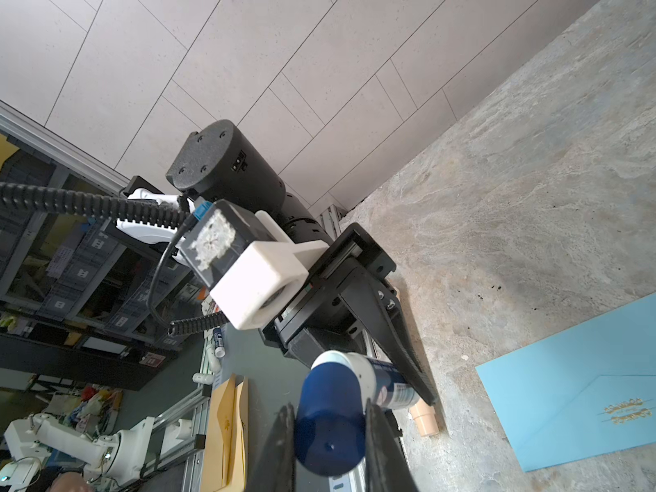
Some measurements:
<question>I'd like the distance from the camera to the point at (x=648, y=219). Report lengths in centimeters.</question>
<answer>31.4</answer>
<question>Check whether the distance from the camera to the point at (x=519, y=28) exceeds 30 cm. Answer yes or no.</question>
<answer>Yes</answer>
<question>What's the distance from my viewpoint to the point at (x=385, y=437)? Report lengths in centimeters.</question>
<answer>7.2</answer>
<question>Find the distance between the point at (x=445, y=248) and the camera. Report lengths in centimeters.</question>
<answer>47.1</answer>
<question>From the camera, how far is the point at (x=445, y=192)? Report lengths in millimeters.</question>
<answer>530</answer>
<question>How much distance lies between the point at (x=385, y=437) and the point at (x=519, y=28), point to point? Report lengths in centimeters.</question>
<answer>76.9</answer>
